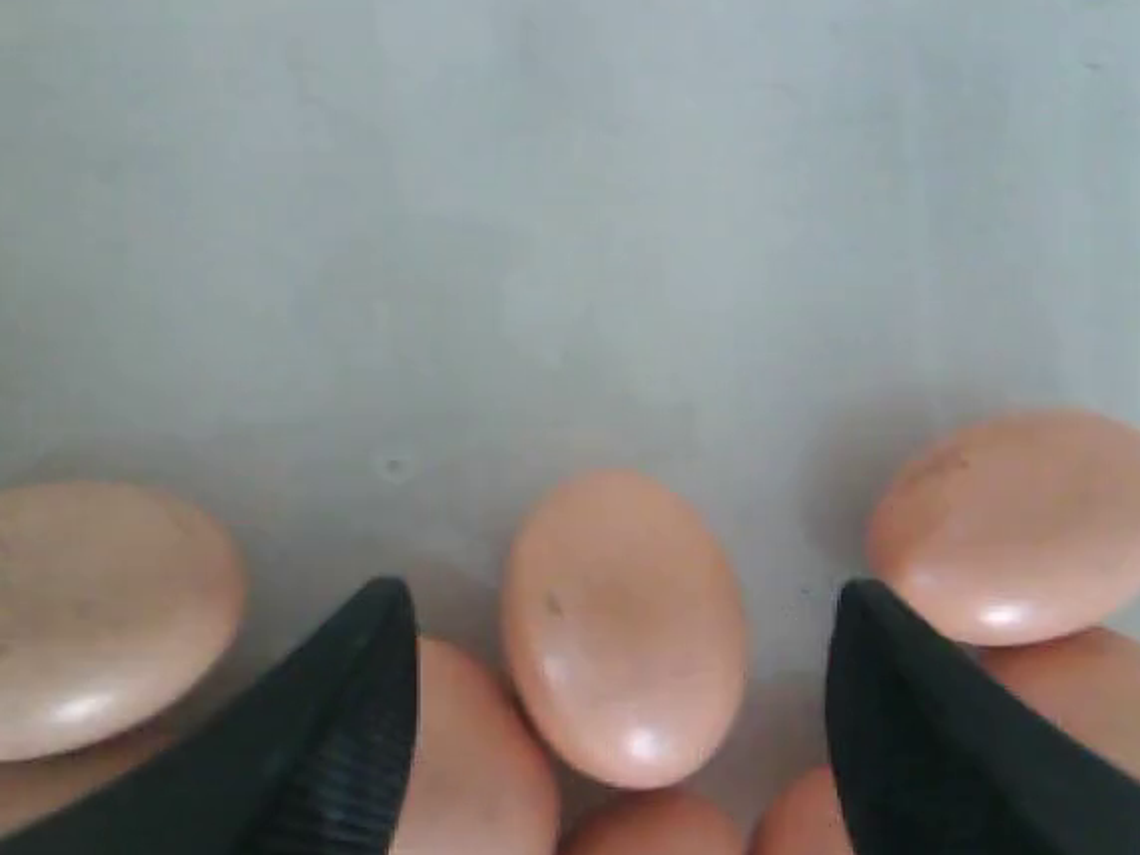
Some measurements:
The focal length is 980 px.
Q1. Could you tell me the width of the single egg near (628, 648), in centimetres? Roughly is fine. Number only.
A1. 4

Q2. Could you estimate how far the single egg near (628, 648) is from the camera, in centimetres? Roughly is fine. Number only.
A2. 16

